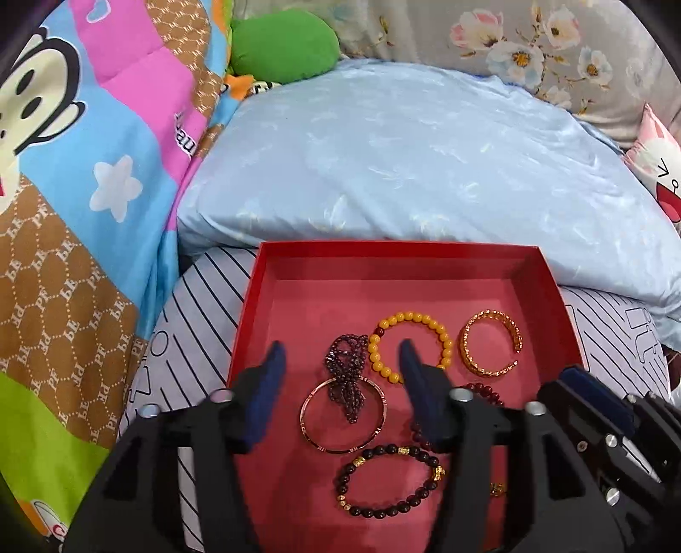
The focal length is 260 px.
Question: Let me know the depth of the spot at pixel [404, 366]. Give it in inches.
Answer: It's about 4.1 inches away.

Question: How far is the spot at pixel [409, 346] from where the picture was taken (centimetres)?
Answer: 11.0 centimetres.

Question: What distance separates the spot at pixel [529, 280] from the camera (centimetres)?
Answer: Approximately 19.3 centimetres.

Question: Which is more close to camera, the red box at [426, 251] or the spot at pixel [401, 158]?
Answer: Pretty sure it's the red box at [426, 251].

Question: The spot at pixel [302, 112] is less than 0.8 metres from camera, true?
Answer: Yes.

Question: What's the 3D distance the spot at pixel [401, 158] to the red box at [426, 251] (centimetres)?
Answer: That's roughly 15.1 centimetres.

